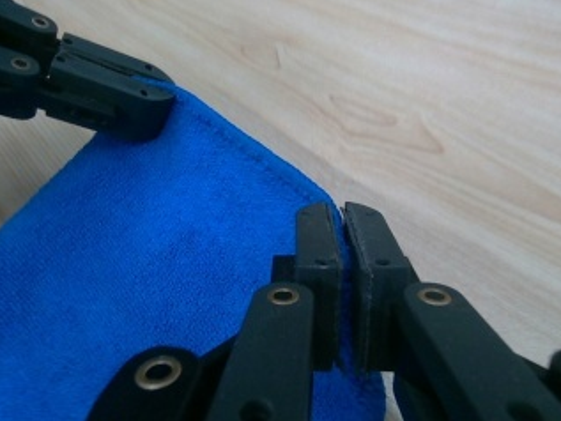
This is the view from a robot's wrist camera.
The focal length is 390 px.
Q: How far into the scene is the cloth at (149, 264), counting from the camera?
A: 0.144m
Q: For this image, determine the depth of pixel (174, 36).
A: 0.244m
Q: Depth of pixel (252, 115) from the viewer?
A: 0.194m
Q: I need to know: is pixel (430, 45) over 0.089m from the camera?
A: yes
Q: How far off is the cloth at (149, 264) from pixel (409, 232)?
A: 0.098m
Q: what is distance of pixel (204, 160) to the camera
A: 0.147m
